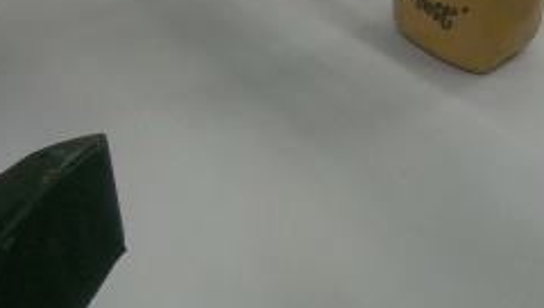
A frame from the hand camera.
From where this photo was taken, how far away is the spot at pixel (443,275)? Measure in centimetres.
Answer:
Looks like 18.7 centimetres.
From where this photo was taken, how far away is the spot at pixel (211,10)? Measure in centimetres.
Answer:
Looks like 34.0 centimetres.
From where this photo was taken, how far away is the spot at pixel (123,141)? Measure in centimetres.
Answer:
Looks like 25.4 centimetres.
